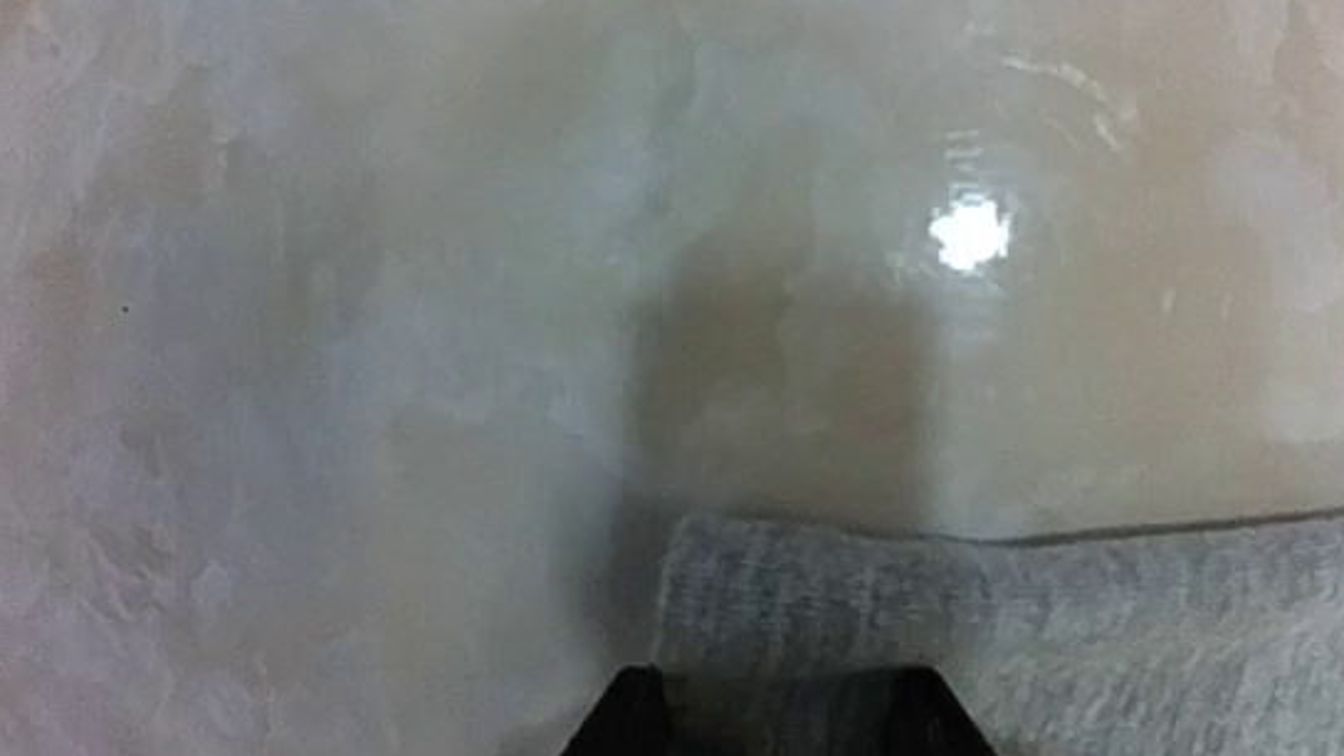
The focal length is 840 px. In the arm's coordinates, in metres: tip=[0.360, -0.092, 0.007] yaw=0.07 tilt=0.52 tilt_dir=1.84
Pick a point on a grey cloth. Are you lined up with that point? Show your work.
Grey cloth: pixel (1332, 695)
Going straight down, the gripper lands at: (781, 696)
Offset right in the picture ≈ 0.077 m
Offset up in the picture ≈ -0.005 m
Picture right, in the arm's axes = (cos(yaw), sin(yaw)) = (cos(0.07), sin(0.07)) = (0.998, 0.070)
Picture up, in the arm's axes = (-sin(yaw), cos(yaw)) = (-0.070, 0.998)
Move = offset right * picture right + offset up * picture up = 0.077 * (0.998, 0.070) + (-0.005) * (-0.070, 0.998) = (0.077, 0.000) m
Goal = tip + move = (0.360, -0.092) + (0.077, 0.000) = (0.437, -0.092) m
Distance to move = sqrt(0.077^2 + 0.000^2) = 0.077 m
Lined up (within 0.02 m)? 0.077 >= 0.02, so no
